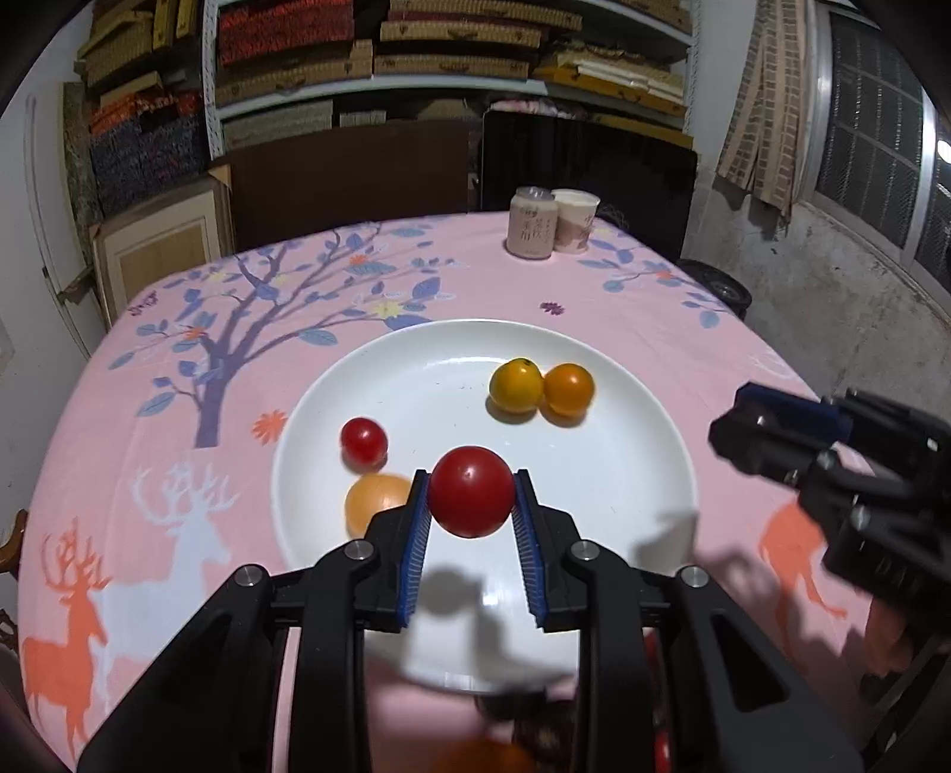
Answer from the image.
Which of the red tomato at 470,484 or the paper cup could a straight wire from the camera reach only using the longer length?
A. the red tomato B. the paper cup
B.
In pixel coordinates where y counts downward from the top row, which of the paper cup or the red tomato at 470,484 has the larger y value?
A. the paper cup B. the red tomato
B.
